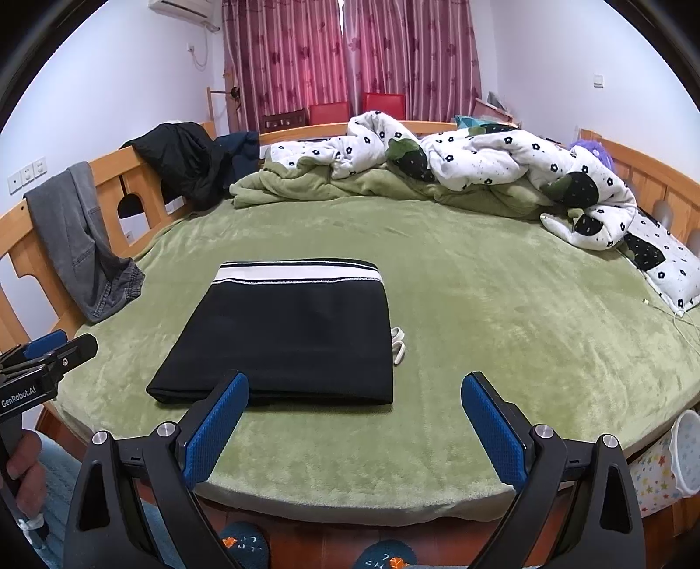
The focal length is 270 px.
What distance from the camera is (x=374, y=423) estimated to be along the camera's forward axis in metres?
0.283

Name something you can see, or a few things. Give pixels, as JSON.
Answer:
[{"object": "star-patterned bin", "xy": [674, 460]}]

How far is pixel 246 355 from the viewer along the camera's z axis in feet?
1.053

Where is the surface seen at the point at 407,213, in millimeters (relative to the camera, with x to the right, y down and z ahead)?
(152, -248, 750)

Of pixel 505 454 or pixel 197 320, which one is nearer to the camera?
pixel 505 454

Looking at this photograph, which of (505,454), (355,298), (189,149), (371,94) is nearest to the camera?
(505,454)

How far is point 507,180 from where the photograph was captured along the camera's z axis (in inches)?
26.18

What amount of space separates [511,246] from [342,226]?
44.6 cm

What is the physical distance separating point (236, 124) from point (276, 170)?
1.953 m

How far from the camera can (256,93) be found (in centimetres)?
187.2

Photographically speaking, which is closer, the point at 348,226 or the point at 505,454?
the point at 505,454

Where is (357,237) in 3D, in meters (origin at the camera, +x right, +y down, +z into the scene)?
(0.006, -0.148, 0.646)

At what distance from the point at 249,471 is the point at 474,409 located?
0.859 ft

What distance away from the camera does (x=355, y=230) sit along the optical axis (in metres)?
0.681

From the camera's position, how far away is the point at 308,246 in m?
0.630

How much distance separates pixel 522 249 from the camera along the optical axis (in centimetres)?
57.4

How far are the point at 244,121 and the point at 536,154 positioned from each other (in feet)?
8.308

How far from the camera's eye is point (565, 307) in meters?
0.397
